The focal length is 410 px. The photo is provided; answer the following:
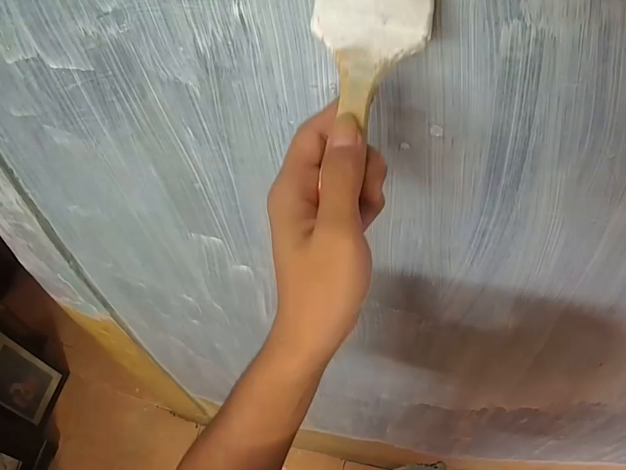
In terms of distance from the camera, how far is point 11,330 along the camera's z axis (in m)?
1.490

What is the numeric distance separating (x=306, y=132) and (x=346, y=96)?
31mm

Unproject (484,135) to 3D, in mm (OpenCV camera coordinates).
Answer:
(141, -83, 311)

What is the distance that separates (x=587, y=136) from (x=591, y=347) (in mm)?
368

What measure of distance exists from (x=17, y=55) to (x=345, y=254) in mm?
419

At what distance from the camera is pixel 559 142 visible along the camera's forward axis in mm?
289

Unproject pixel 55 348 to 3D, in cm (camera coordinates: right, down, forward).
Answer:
(-126.4, 54.3, 168.4)

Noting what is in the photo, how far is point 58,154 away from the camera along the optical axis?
458 mm

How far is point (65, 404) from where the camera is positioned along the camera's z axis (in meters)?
1.588

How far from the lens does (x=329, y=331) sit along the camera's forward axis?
8.61 inches

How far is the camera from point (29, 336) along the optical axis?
1577mm

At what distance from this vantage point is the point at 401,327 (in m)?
0.581

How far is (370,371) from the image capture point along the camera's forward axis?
0.730 metres

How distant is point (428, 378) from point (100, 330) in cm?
78.4

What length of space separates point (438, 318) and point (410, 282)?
0.089m

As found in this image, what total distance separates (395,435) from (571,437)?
48.6 cm

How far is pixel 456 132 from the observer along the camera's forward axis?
0.316m

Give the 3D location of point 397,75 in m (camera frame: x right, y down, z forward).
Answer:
(0.065, -0.121, 0.292)
